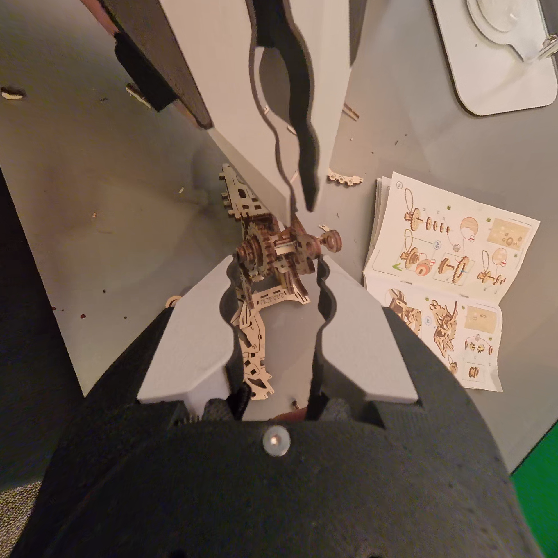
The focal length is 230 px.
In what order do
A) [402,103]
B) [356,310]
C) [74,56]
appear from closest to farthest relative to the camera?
[356,310] → [74,56] → [402,103]

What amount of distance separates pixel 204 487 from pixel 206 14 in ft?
0.394

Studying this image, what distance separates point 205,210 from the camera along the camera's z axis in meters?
0.171

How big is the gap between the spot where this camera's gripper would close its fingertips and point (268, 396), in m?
0.107

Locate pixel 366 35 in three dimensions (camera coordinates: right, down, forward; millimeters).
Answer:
(81, -226, 217)

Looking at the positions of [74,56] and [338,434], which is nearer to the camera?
[338,434]

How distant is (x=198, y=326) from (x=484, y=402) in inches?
11.75

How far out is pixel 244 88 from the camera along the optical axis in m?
0.084

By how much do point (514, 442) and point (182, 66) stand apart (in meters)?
0.398

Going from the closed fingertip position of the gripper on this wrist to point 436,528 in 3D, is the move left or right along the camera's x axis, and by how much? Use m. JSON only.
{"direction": "right", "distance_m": 0.026}

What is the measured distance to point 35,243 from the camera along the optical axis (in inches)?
5.62

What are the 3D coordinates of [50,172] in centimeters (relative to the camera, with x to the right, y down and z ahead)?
(-14.3, -6.7, 14.7)

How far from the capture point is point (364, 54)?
216 millimetres

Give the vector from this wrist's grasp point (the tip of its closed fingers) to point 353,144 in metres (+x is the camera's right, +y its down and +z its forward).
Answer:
(0.066, -0.105, 0.056)

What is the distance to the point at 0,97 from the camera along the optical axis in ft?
0.464

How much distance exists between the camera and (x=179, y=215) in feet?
0.546

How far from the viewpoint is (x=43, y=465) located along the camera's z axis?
0.562ft

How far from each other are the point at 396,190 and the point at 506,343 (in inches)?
8.14

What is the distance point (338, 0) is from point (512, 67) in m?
0.336

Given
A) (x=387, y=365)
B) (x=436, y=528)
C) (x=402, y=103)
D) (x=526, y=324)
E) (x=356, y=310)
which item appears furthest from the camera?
(x=526, y=324)

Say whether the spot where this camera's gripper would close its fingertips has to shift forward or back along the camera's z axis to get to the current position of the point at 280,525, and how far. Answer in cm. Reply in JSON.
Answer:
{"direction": "back", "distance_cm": 11.3}

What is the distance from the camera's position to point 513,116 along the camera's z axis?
26.7 centimetres

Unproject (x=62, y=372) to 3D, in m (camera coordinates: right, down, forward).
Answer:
(-0.138, 0.059, 0.149)

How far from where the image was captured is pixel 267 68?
119 mm

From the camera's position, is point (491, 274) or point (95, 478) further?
point (491, 274)

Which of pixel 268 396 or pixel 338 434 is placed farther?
pixel 268 396
